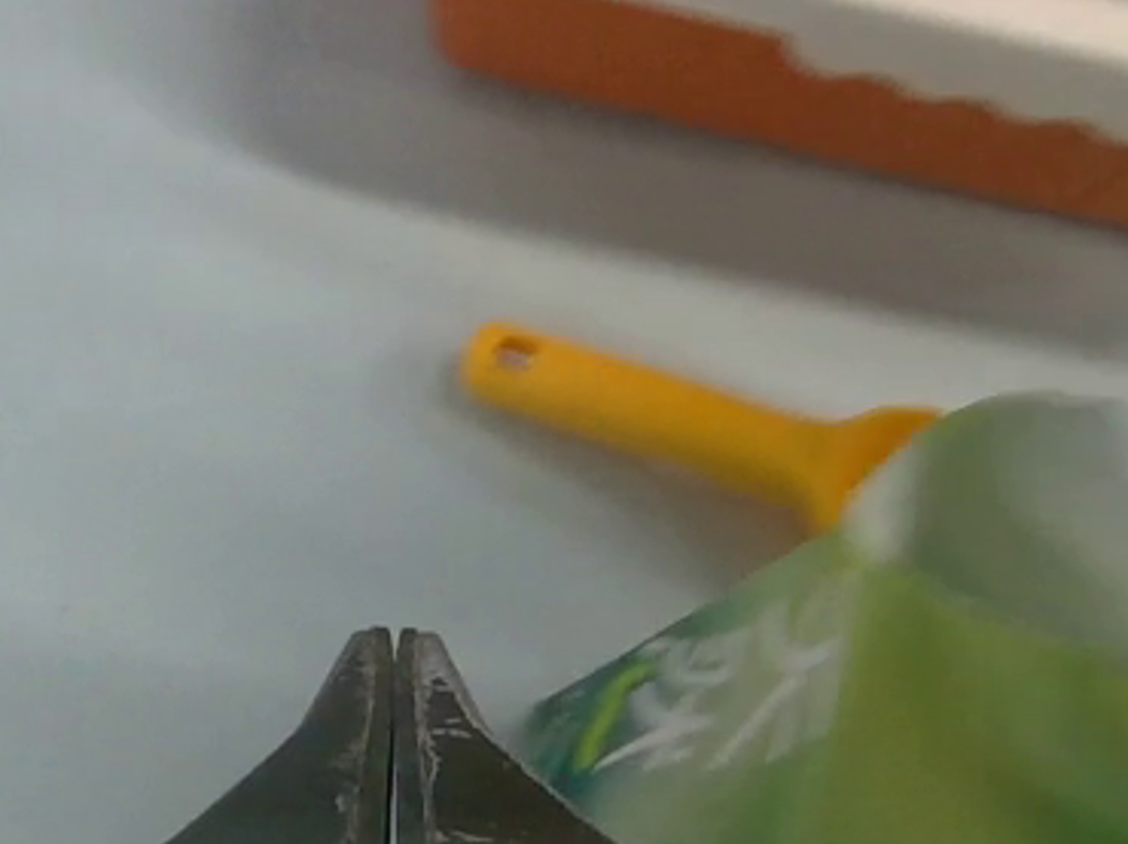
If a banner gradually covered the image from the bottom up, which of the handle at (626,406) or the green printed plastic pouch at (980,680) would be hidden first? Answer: the green printed plastic pouch
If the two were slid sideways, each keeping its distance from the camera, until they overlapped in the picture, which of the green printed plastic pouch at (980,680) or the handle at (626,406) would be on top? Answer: the green printed plastic pouch
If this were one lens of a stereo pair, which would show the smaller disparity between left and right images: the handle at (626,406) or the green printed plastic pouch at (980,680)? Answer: the handle
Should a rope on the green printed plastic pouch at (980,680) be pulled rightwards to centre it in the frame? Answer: no
